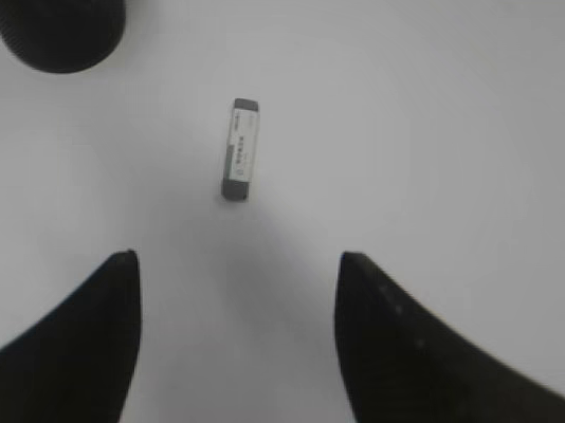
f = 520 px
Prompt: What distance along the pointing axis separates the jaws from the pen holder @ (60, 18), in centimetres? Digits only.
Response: 18

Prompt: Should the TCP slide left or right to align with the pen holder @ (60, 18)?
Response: left

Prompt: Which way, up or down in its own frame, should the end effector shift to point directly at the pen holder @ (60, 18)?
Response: up

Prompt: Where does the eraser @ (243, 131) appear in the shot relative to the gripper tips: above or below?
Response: above

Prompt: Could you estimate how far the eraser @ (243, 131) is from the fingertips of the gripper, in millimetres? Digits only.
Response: 200

